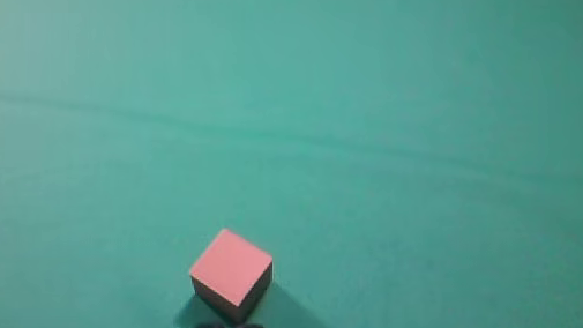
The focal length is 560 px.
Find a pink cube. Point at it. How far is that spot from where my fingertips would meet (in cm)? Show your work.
Where the fingertips would meet: pixel (223, 314), depth ≈ 12.1 cm
Pink cube: pixel (232, 273), depth ≈ 27.8 cm
Forward = object depth − fingertip depth = 27.8 − 12.1 = 15.7 cm
Right of the fingertips ≈ 0.3 cm
Down from the fingertips ≈ 1.3 cm
Straight-line distance = √(forward² + right² + down²) = √(15.7² + 0.3² + 1.3²) = 15.8 cm
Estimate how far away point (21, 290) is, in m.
0.315
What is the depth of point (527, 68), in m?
0.359
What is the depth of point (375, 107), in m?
0.355
